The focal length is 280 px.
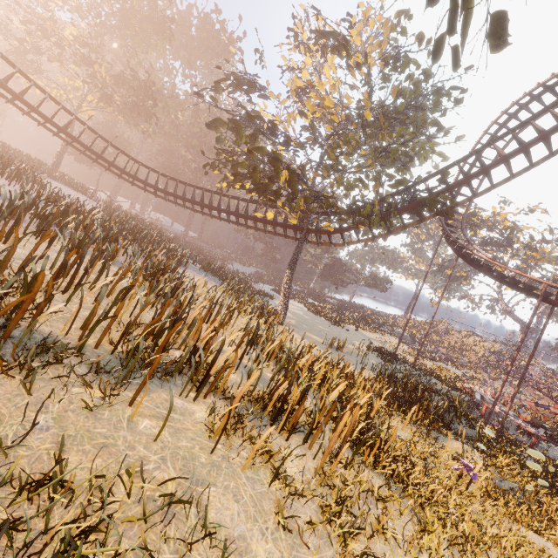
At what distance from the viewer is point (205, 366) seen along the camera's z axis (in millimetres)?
6148

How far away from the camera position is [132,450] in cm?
330

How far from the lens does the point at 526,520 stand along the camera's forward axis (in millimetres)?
8297

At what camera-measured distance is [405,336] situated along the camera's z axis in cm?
4812

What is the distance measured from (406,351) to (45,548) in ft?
116

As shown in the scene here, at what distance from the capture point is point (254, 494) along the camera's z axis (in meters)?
3.68

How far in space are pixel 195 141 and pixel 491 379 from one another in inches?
2388

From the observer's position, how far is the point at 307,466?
4992mm

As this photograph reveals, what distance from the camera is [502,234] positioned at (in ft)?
146

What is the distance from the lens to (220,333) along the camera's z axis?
32.4 ft

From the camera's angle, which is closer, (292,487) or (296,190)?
(292,487)

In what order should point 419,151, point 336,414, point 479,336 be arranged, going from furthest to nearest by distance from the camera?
point 479,336 > point 419,151 > point 336,414

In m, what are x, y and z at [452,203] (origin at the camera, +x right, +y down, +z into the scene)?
(8.54, -3.70, 13.70)

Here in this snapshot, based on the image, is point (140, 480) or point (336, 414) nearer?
point (140, 480)

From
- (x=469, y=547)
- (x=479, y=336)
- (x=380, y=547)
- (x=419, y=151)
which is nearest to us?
(x=380, y=547)

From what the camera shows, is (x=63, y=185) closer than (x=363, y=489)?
No

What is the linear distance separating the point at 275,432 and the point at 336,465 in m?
1.24

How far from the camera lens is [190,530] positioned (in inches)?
109

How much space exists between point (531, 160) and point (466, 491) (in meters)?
15.1

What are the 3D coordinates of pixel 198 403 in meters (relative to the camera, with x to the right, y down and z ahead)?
(-1.45, 2.23, 5.02)

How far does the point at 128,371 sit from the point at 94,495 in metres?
1.96

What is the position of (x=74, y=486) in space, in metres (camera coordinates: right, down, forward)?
(-1.88, 1.91, 2.57)

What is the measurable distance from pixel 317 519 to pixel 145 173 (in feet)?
291
